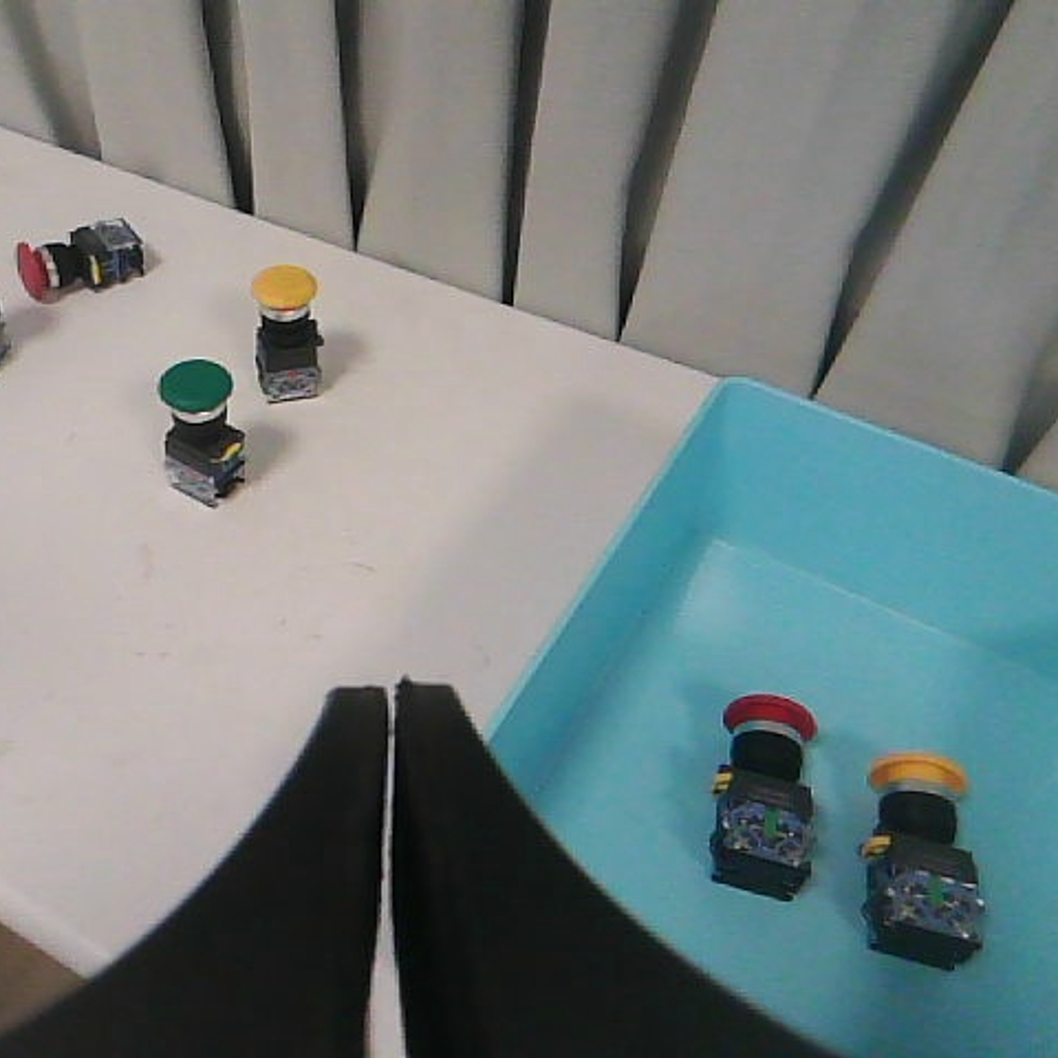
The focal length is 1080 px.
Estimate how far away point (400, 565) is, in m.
0.581
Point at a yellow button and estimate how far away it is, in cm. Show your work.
Position in the image: (285, 287)
Edges: (252, 287), (316, 287)
Size in the image = 316 − 252 = 64 px
True size ≈ 3.7 cm
Distance from the camera = focal length × true size ÷ size in the image = 1080 × 3.7 ÷ 64 = 62.4 cm
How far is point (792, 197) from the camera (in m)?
0.581
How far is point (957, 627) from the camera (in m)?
0.548
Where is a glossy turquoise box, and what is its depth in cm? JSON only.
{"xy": [814, 556], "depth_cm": 57.0}
